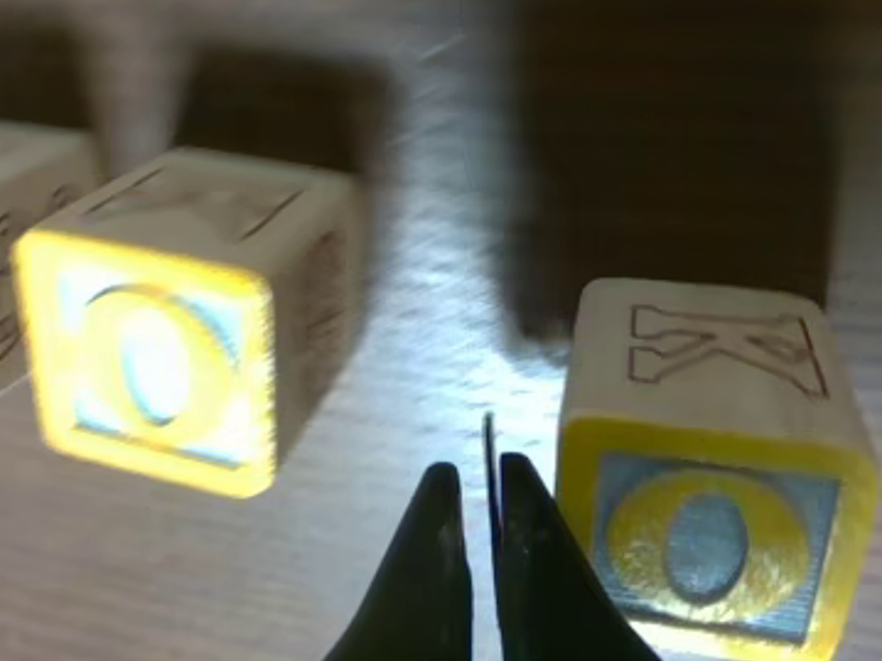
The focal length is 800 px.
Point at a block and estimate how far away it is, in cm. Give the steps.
Pixel: (718, 465)
Edges: (559, 446), (874, 494)
Apparent span = √((874 - 559)² + (494 - 446)²) = 319 px
Actual span ≈ 3.0 cm
Distance = focal length · actual span / apparent span = 800 · 3.0 / 319 = 7.5 cm
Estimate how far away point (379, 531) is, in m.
0.13
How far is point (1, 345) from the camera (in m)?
0.10
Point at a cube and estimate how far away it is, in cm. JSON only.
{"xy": [187, 276], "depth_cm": 8.2}
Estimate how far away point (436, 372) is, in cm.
11.6
